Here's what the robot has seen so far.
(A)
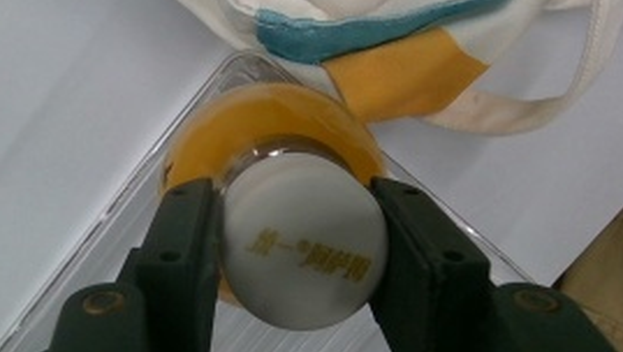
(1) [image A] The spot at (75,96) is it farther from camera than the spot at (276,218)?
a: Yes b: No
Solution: a
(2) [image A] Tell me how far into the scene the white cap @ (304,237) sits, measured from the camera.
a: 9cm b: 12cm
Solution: a
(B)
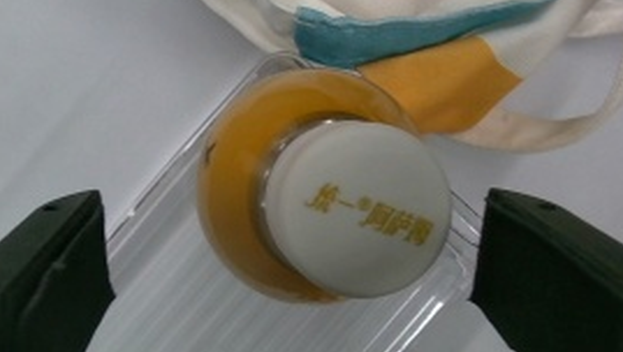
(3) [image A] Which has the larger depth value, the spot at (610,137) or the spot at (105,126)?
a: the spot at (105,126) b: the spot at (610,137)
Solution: b
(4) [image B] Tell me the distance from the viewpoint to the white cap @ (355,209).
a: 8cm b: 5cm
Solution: a
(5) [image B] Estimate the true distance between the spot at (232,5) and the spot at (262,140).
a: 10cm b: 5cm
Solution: a
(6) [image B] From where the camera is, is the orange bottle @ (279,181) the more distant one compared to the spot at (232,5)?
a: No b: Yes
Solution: a
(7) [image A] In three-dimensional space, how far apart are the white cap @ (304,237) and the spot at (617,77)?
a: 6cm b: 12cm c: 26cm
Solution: c
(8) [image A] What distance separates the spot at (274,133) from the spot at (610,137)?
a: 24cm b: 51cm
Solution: a
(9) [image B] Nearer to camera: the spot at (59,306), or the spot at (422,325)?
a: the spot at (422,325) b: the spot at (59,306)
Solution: b
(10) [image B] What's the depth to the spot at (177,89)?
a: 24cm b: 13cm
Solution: a
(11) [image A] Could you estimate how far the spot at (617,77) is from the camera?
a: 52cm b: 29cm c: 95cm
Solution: b
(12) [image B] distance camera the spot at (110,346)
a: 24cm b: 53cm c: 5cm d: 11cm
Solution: a
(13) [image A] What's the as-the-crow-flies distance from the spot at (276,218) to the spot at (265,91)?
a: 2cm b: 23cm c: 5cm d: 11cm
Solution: c
